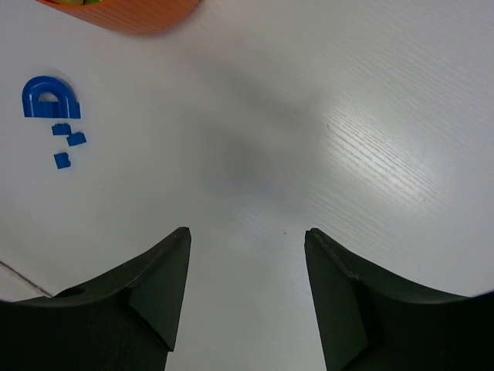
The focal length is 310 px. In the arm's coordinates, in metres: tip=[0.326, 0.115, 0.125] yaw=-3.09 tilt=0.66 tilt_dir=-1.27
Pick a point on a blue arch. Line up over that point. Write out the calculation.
Blue arch: pixel (65, 108)
Going straight down, the gripper lands at: (276, 180)
Gap right in the image ≈ -0.207 m
Gap up in the image ≈ 0.067 m
Image right, in the arm's axes = (cos(yaw), sin(yaw)) = (cos(-3.09), sin(-3.09)) = (-0.999, -0.052)
Image up, in the arm's axes = (-sin(yaw), cos(yaw)) = (0.052, -0.999)
Move = gap right × image right + gap up × image up = -0.207 × (-0.999, -0.052) + 0.067 × (0.052, -0.999) = (0.210, -0.056) m
New position = tip + move = (0.326, 0.115) + (0.210, -0.056) = (0.536, 0.059) m
Length of the move = √(0.210² + (-0.056)²) = 0.217 m
Lined up already (within 0.02 m)? 0.217 ≥ 0.02, so no
